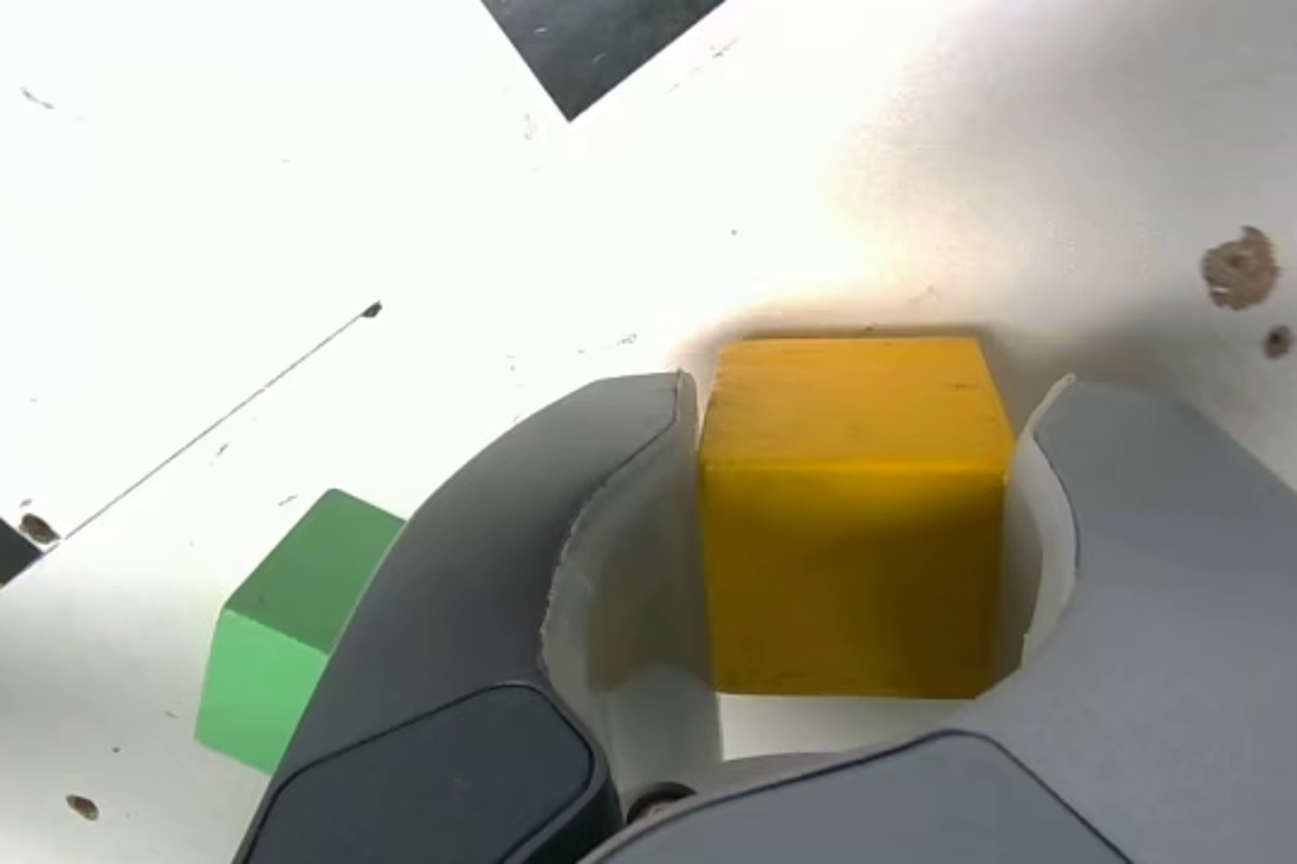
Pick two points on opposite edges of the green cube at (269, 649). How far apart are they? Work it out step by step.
Actual size ≈ 5.5 cm
Endpoints: (217, 749), (350, 496)
Size in pixels = √((350 − 217)² + (749 − 496)²) = 286 px
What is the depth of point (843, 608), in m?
0.12
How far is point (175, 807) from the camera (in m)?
0.27
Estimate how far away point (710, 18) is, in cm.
14.0
